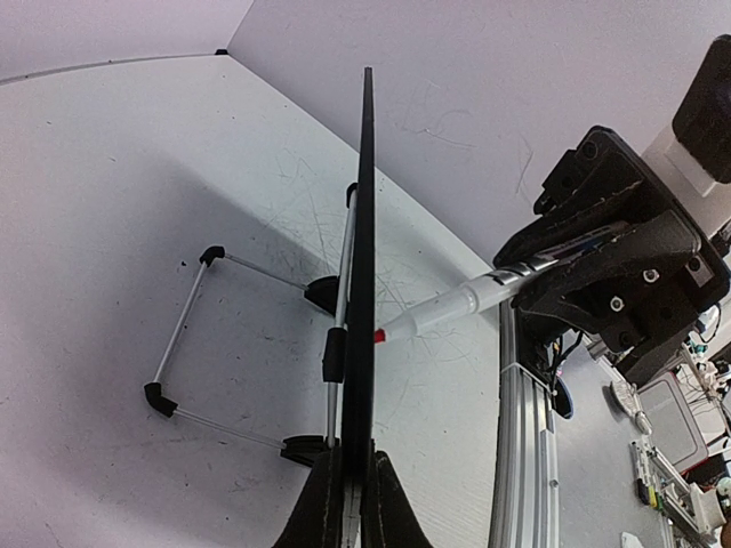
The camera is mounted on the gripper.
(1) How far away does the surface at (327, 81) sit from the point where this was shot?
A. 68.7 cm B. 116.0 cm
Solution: A.
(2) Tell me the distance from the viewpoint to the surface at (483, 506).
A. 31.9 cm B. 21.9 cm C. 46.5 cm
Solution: A.
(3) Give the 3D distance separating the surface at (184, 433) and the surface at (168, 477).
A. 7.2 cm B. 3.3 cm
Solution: B.
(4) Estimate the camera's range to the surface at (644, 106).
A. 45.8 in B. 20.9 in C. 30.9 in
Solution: B.
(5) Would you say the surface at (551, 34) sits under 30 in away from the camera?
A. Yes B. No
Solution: A.
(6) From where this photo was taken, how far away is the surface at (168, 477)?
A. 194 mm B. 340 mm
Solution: A.
